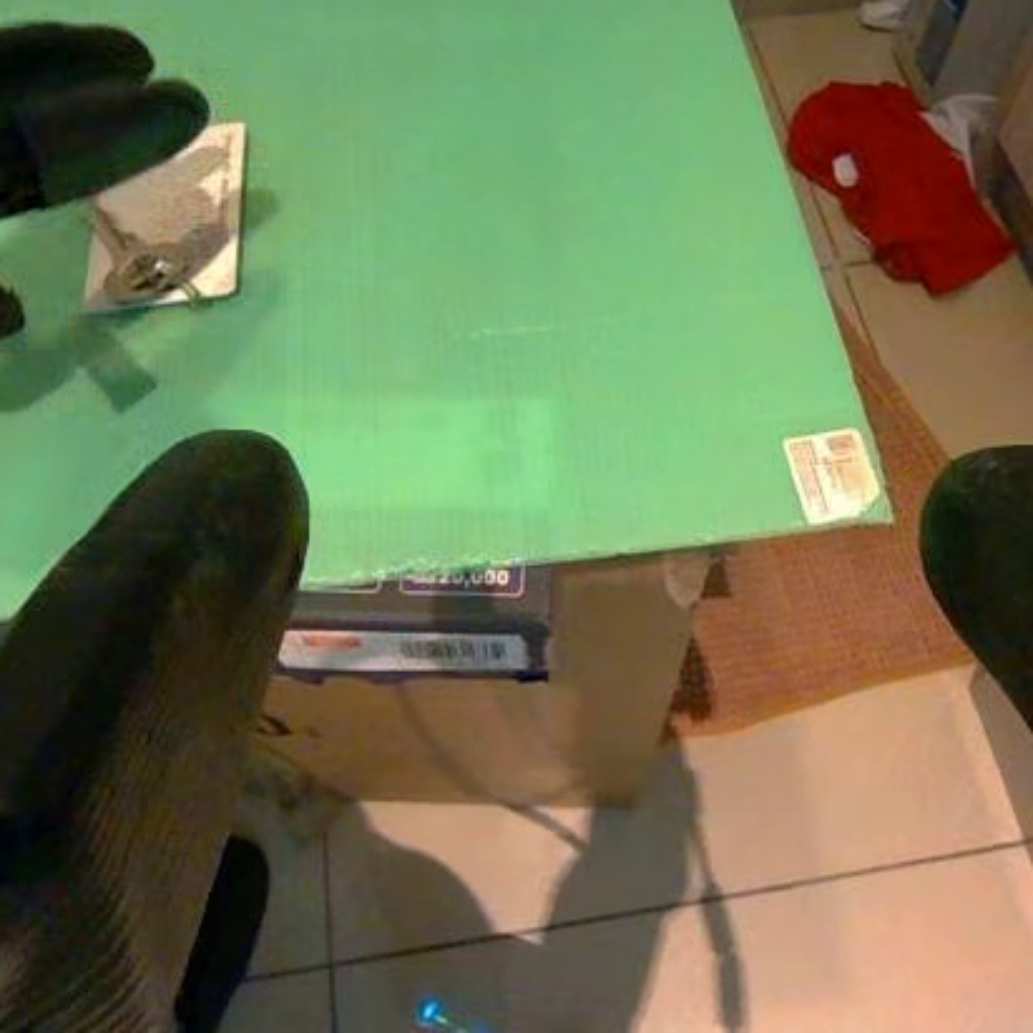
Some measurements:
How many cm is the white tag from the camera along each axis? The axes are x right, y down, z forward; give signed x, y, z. [8.5, 1.8, 29.5]
